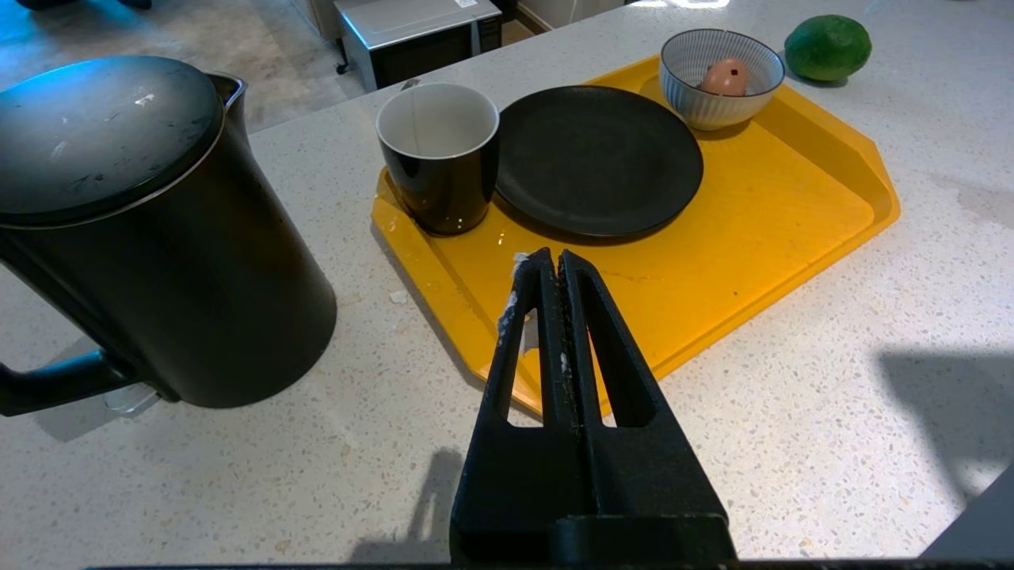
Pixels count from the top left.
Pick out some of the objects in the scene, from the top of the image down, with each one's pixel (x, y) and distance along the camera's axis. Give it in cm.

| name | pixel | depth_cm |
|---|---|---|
| silver metal appliance | [386, 42] | 167.8 |
| green avocado | [822, 47] | 55.4 |
| striped white bowl | [685, 58] | 53.3 |
| brown egg | [730, 77] | 50.8 |
| black mug | [439, 142] | 43.3 |
| black plate | [581, 160] | 49.4 |
| yellow tray | [782, 197] | 48.3 |
| black electric kettle | [135, 200] | 22.7 |

